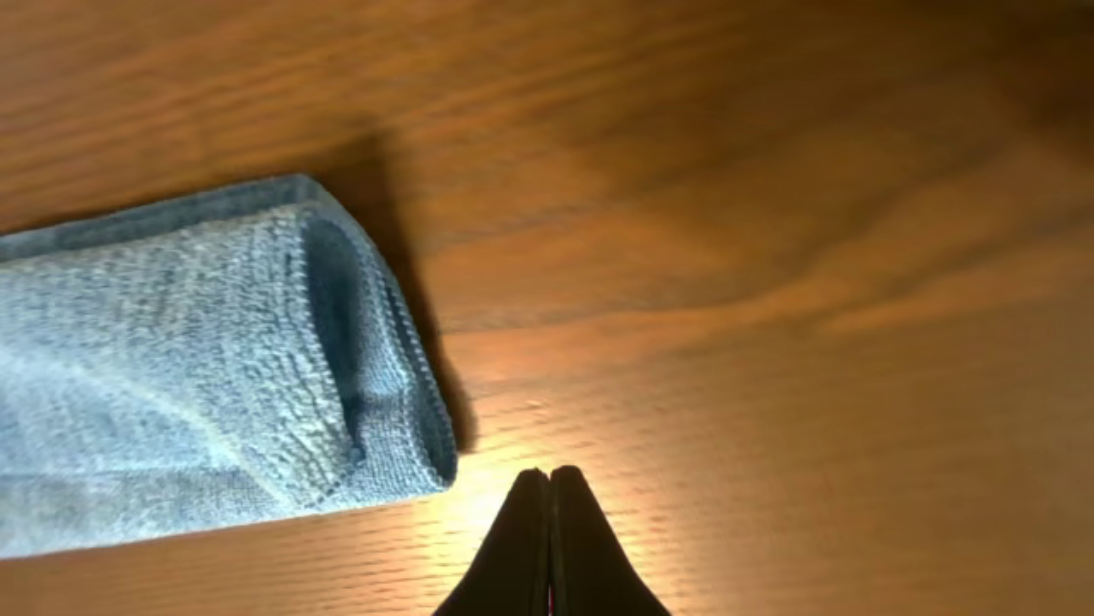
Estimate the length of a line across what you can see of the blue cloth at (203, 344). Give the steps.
Physical span: about 10.7 cm
Endpoints: (182, 199), (231, 524)
Span in the image = sqrt((231 - 182)^2 + (524 - 199)^2) = 329 px
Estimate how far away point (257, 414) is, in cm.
14.7
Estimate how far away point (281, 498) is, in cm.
16.1
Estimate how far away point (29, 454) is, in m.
0.181
